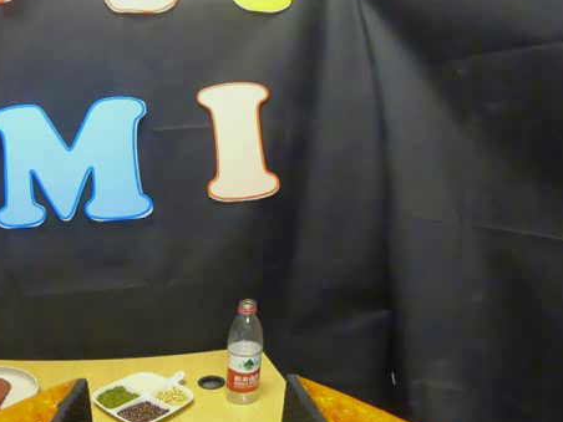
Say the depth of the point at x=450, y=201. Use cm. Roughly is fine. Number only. 102
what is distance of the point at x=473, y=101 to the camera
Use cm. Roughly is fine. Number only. 92
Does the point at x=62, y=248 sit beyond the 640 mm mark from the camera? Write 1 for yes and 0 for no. 1
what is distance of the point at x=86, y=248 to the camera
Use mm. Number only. 942
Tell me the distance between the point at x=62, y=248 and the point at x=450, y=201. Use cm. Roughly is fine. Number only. 104
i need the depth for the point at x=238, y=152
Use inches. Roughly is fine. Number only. 41
